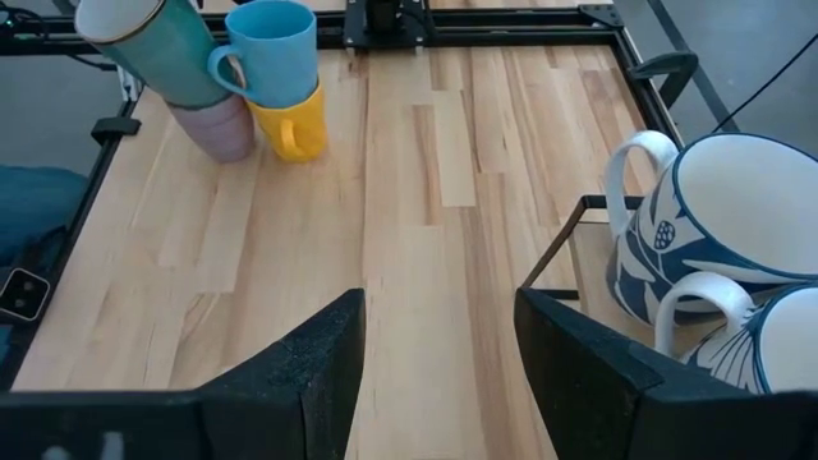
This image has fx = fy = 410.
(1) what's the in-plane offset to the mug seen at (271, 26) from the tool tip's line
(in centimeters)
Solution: left by 15.5 cm and up by 10.9 cm
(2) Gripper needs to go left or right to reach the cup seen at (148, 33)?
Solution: left
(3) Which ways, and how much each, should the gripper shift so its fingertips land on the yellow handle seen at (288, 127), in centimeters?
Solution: left by 13.9 cm, up by 0.4 cm and forward by 37.7 cm
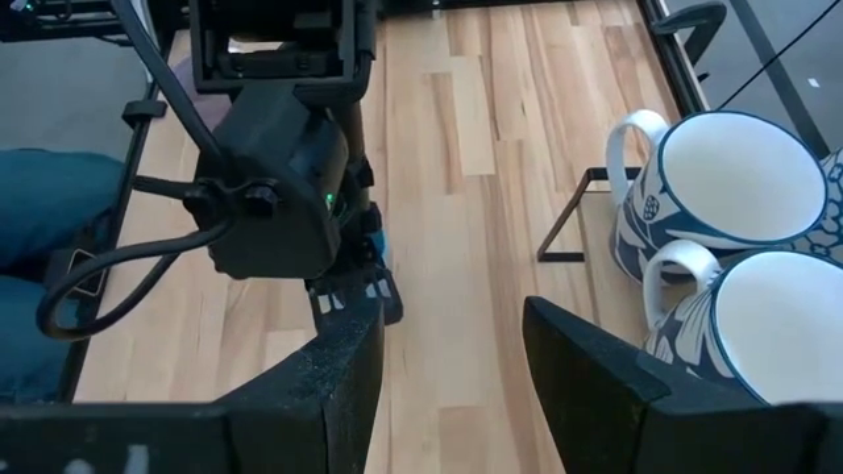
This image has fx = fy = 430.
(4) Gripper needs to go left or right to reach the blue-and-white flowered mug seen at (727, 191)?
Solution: right
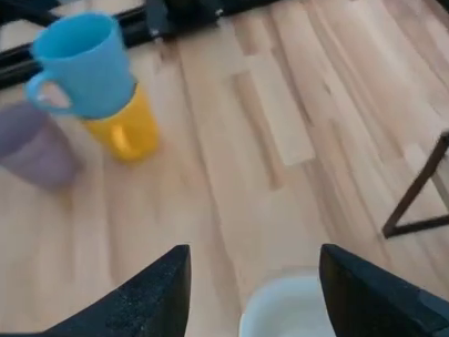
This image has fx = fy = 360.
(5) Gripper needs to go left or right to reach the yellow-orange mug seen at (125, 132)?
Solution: left
